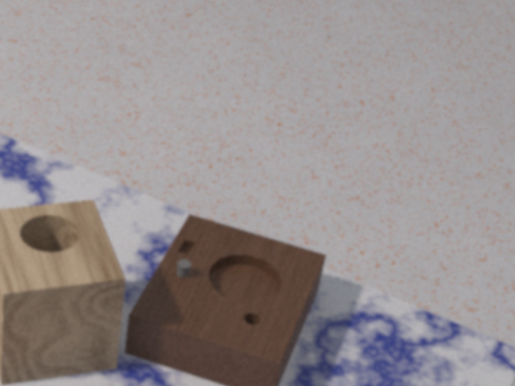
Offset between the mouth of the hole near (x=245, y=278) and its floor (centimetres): 0.9
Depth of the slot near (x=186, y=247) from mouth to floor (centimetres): 0.5
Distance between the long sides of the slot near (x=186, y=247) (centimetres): 0.7
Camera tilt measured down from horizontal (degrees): 36
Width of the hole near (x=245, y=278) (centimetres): 4.8
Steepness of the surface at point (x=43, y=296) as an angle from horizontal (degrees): 89
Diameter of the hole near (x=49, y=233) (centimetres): 3.6
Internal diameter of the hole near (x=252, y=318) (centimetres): 1.1
